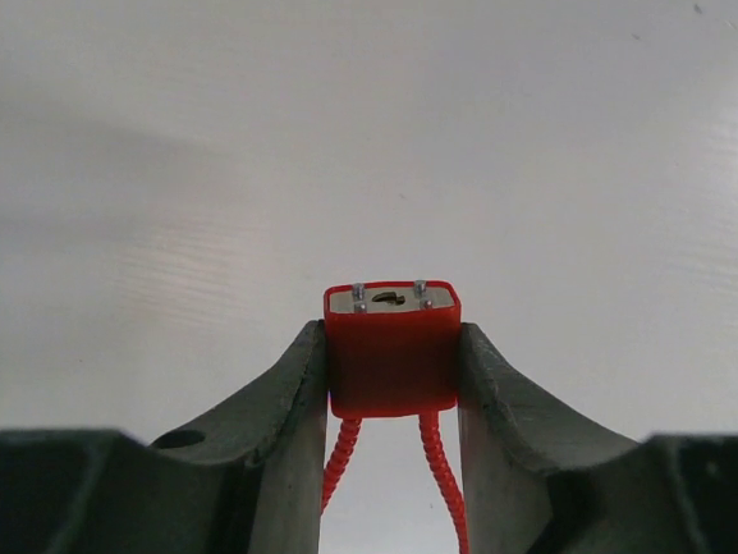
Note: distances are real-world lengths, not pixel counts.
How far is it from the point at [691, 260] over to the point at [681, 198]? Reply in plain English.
approx 30 mm
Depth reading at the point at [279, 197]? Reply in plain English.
It's about 210 mm away.
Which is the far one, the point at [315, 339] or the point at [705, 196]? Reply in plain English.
My answer is the point at [705, 196].
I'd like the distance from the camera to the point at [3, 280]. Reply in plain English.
The depth is 225 mm.
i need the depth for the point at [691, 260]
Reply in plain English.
I'd estimate 223 mm.
